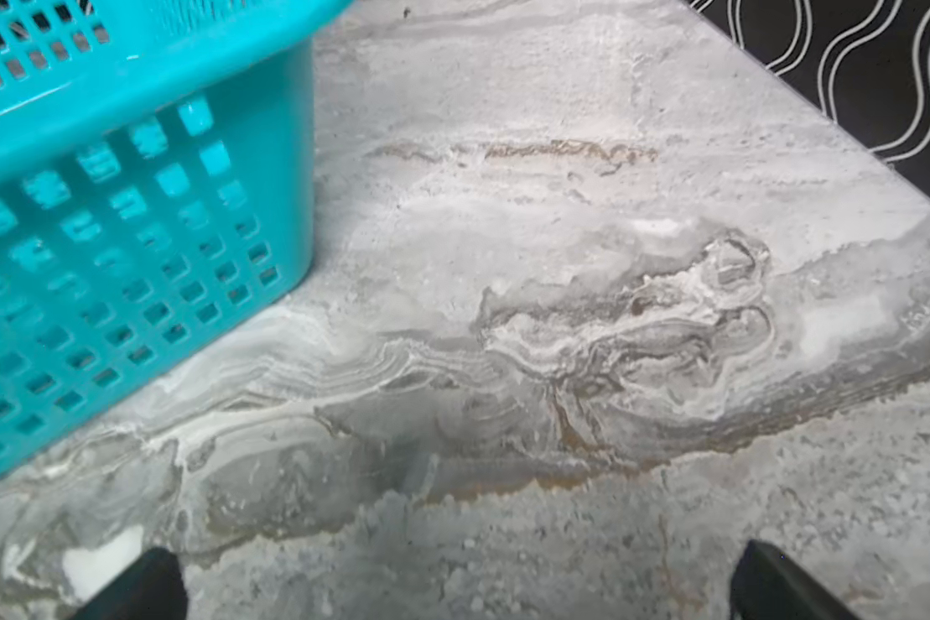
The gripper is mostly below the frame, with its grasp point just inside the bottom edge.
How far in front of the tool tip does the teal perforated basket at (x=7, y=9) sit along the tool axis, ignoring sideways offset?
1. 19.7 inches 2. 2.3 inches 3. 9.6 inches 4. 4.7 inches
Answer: 3
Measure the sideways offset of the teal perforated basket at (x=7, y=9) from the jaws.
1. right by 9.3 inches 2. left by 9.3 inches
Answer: 2
